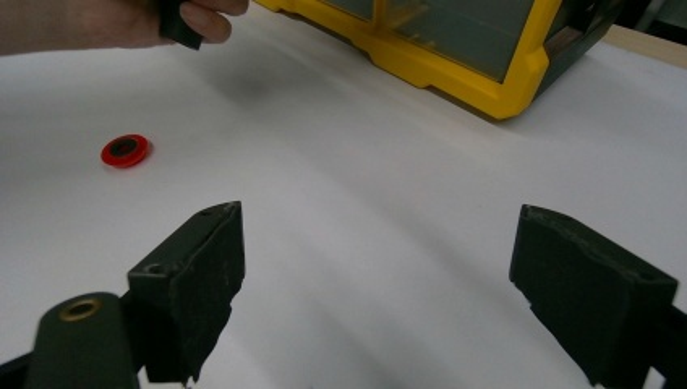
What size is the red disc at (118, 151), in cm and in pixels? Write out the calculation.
Real span: about 2.9 cm
Endpoints: (102, 151), (146, 151)
Apparent span = 146 - 102 = 44 px
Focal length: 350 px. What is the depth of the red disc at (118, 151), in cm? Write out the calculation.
Distance from the camera = focal length * real span / apparent span = 350 * 2.9 / 44 = 23.1 cm
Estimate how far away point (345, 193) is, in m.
0.215
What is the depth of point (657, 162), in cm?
22.4
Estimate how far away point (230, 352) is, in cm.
16.0
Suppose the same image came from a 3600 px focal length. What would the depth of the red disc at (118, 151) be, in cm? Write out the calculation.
Distance from the camera = focal length * real span / apparent span = 3600 * 2.9 / 44 = 237.3 cm
